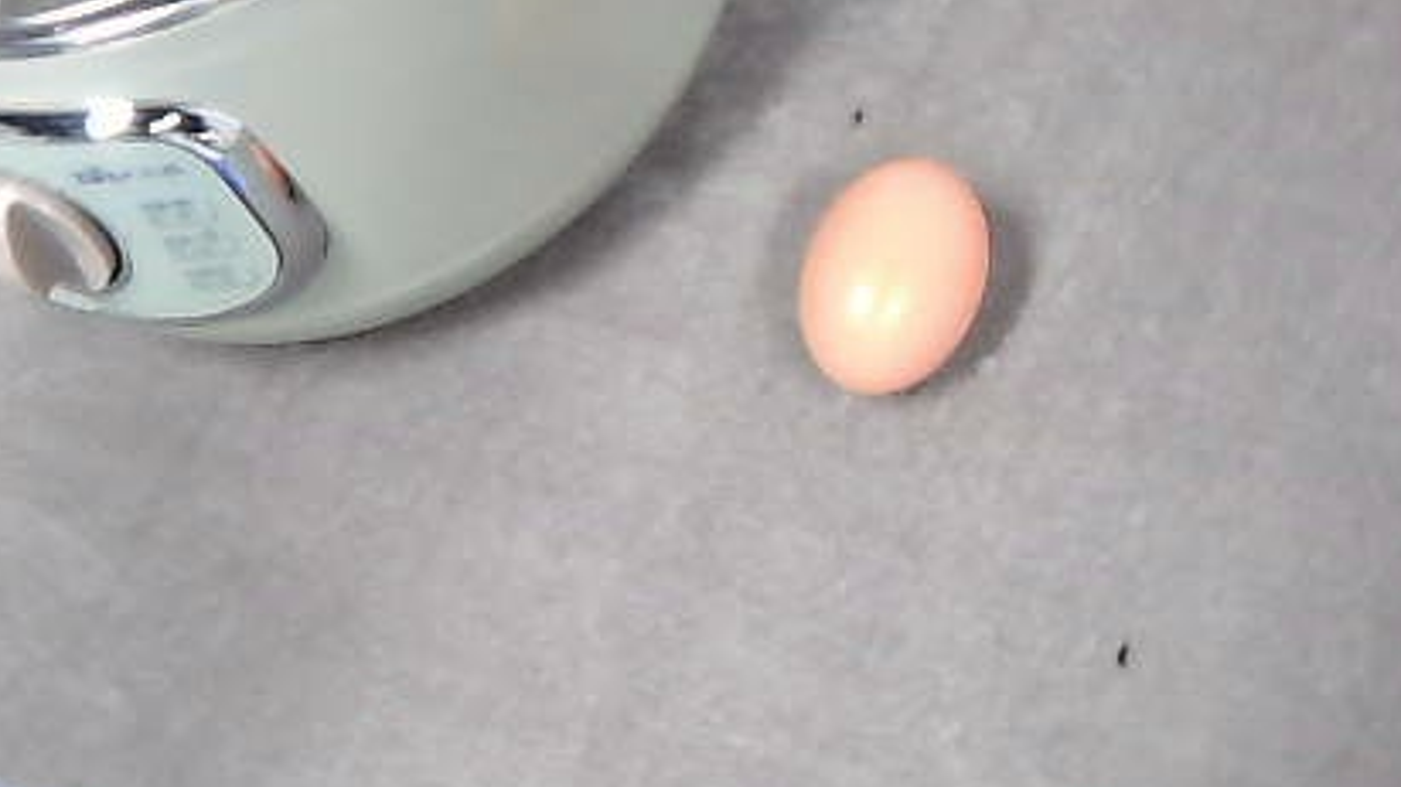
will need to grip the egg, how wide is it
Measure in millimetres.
44

